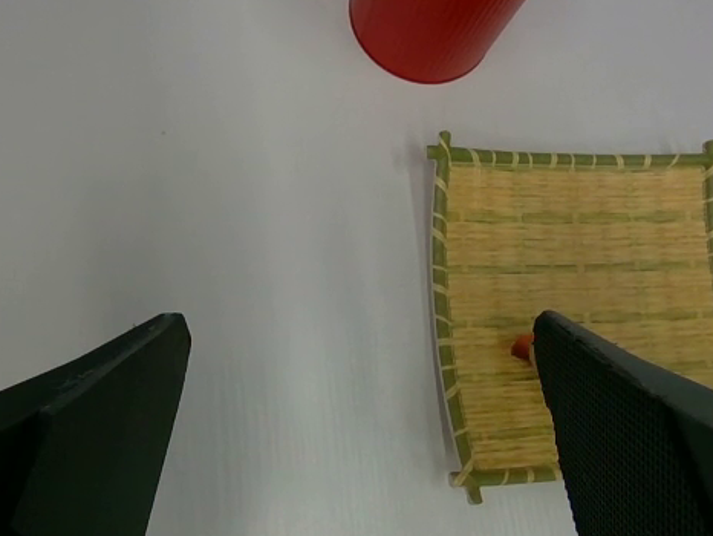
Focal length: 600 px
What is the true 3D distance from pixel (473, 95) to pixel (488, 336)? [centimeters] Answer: 17
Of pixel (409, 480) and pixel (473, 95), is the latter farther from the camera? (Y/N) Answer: Y
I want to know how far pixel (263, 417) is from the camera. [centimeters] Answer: 35
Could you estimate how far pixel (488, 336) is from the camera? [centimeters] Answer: 38
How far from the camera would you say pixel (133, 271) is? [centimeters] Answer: 35
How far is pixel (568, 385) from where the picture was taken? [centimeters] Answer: 13
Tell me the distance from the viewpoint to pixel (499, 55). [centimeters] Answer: 43
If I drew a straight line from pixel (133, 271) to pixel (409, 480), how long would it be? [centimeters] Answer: 20
